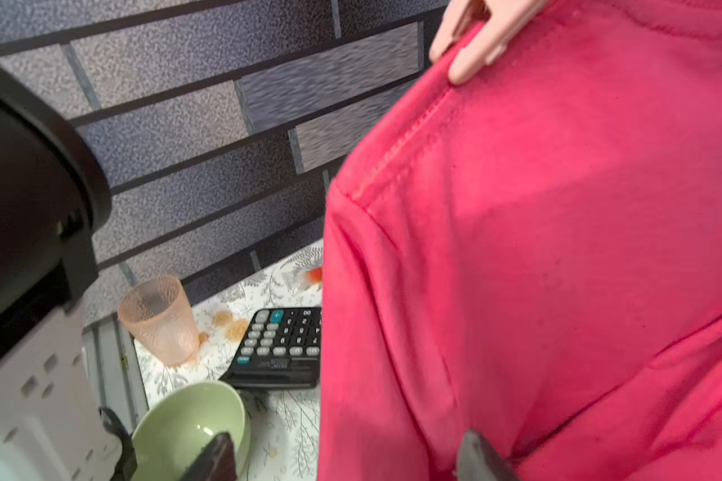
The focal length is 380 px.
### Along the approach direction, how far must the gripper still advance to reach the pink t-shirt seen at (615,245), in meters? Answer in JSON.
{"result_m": 0.102}

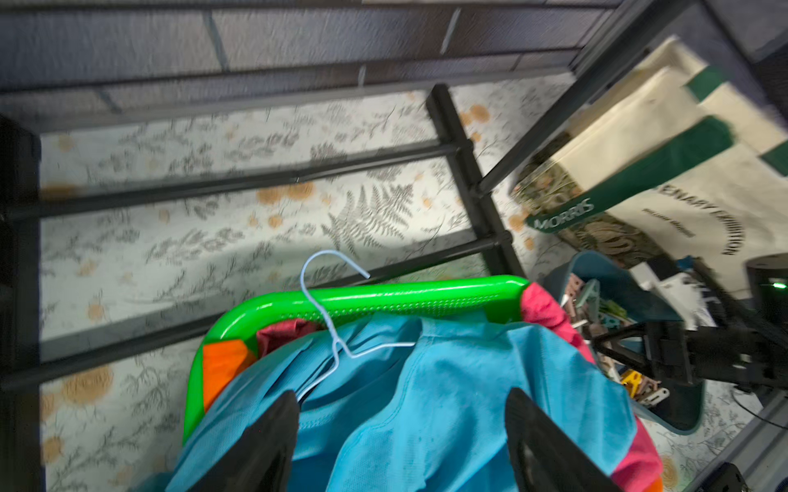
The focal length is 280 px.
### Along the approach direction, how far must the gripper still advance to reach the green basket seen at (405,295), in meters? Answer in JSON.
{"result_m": 0.174}

